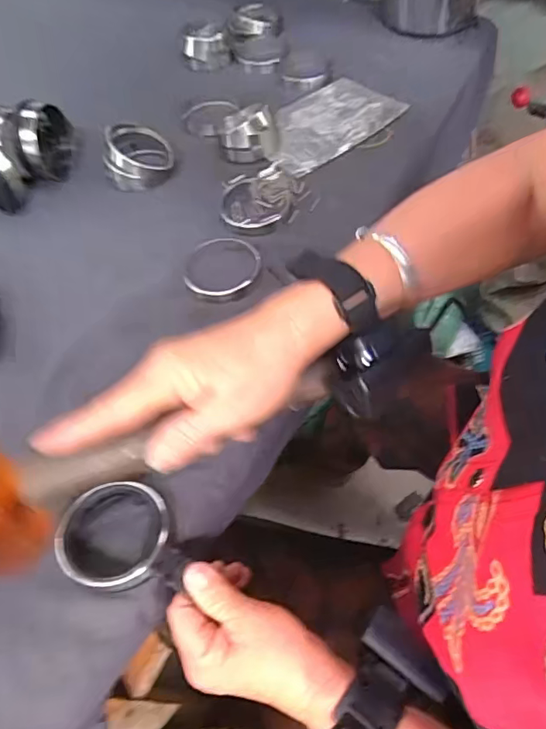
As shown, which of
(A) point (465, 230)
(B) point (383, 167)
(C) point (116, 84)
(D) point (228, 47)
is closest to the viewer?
(A) point (465, 230)

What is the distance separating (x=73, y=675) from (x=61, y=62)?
3.625ft

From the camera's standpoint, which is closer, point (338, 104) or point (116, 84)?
point (338, 104)

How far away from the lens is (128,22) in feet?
3.12

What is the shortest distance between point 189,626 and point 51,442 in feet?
0.47

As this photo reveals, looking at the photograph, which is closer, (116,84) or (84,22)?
(84,22)

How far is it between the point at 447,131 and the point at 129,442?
1.865 feet

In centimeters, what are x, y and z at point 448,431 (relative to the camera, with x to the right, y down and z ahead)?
(17.7, 7.0, 47.3)

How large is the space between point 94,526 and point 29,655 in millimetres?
86

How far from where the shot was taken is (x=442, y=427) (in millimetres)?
475

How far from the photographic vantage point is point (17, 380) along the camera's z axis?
1.451ft

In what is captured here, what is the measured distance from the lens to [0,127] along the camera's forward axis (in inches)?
22.17

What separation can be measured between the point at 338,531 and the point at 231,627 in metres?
0.54

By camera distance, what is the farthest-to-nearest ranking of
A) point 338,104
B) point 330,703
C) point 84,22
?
point 84,22 → point 338,104 → point 330,703

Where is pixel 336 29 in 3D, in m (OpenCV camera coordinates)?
(0.090, -0.432, 0.713)

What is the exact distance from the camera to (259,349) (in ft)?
0.91

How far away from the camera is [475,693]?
0.22 m

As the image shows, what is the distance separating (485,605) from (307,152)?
0.50 m

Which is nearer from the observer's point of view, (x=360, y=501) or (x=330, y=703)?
(x=330, y=703)

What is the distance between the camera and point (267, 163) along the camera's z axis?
1.869 feet

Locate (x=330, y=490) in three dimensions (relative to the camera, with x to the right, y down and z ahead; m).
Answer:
(0.101, 0.222, 0.819)

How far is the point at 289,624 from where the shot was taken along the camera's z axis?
0.30 metres

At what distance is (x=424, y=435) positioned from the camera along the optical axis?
0.48m
